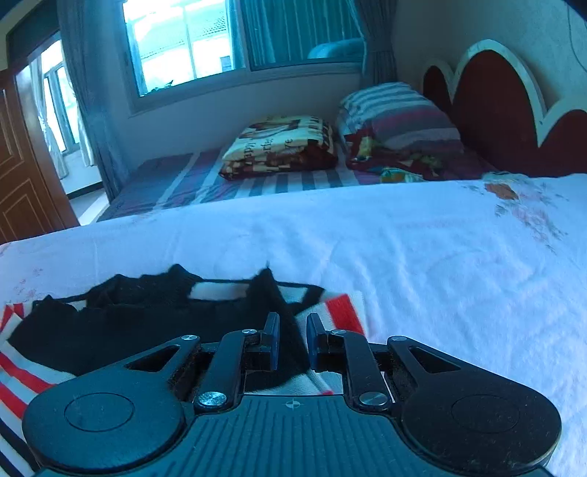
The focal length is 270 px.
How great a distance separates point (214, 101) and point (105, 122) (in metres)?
0.79

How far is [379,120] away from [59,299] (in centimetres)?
123.3

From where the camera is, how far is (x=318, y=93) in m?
1.50

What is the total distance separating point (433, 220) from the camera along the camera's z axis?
0.31 metres

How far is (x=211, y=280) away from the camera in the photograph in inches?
10.46

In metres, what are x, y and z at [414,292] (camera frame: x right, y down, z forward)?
(0.111, 0.035, 0.234)

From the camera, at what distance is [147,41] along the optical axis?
1333 millimetres

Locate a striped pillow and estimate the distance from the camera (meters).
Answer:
(396,117), 1.022 meters

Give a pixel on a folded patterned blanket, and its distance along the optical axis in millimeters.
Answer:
(283, 147), 1071 millimeters

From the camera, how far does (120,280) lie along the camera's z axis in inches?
11.24

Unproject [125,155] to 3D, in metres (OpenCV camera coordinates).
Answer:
(-1.205, -0.711, 1.625)

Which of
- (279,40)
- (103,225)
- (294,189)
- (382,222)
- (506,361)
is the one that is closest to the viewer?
(506,361)

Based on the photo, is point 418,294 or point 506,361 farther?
point 418,294

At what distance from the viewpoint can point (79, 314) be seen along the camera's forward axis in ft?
0.81

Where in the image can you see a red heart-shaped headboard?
(495, 110)

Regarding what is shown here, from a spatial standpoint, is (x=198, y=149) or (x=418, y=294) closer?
(x=418, y=294)

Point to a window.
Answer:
[183, 44]

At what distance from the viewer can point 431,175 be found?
3.164 feet

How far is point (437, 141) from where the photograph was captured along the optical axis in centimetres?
99.4

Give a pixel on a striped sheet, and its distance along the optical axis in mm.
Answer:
(191,180), 1257 mm

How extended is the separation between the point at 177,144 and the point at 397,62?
154.9cm

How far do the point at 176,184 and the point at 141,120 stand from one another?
756mm
